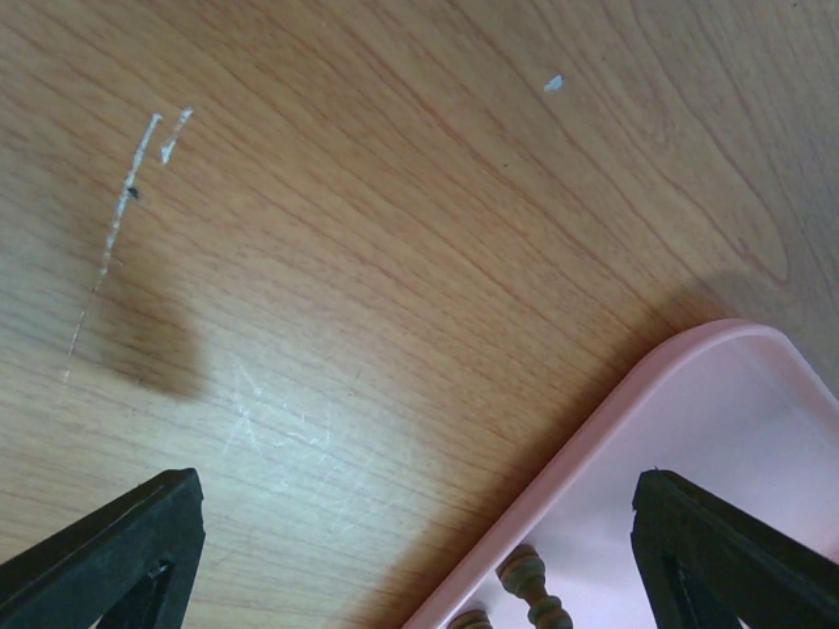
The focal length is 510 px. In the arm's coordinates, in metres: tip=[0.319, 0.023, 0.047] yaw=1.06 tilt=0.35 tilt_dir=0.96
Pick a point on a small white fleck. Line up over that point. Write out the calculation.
Small white fleck: pixel (553, 81)
Going straight down, the gripper lands at: (368, 397)
Gap right in the picture ≈ 0.042 m
Gap up in the picture ≈ 0.070 m
Picture right, in the arm's axes = (cos(yaw), sin(yaw)) = (cos(1.06), sin(1.06)) = (0.489, 0.872)
Picture up, in the arm's axes = (-sin(yaw), cos(yaw)) = (-0.872, 0.489)
Move = gap right × picture right + gap up × picture up = 0.042 × (0.489, 0.872) + 0.070 × (-0.872, 0.489) = (-0.041, 0.071) m
New position = tip + move = (0.319, 0.023) + (-0.041, 0.071) = (0.278, 0.094) m
Distance to move = √((-0.041)² + 0.071²) = 0.082 m
Lined up before the move (within 0.02 m)? 0.082 ≥ 0.02, so no
